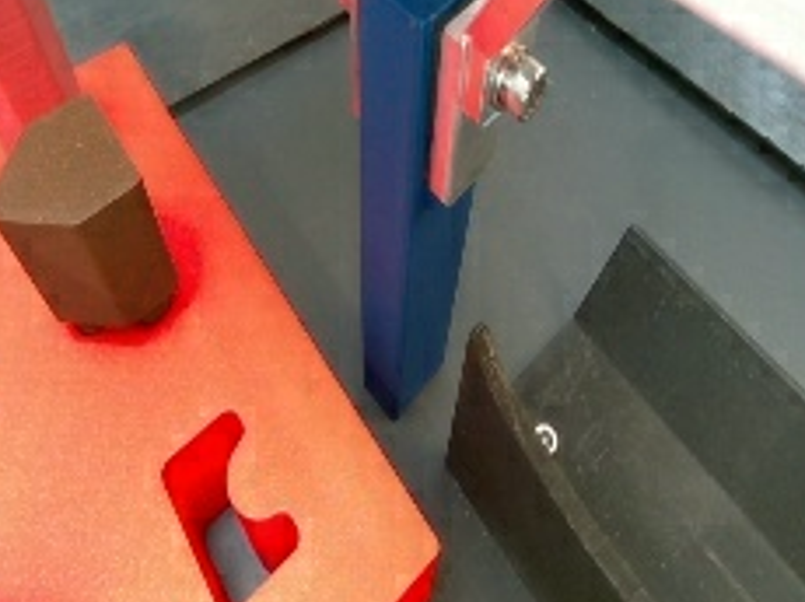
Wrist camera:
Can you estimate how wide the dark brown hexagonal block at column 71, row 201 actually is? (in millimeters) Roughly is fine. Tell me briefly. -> Around 41 millimetres across.
